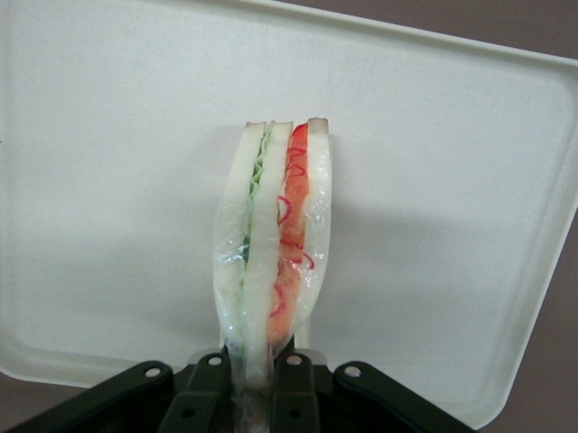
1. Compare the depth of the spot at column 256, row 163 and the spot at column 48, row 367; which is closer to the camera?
spot at column 256, row 163
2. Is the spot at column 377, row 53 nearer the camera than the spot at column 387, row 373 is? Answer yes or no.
Yes
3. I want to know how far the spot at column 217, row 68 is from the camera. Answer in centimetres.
20.9
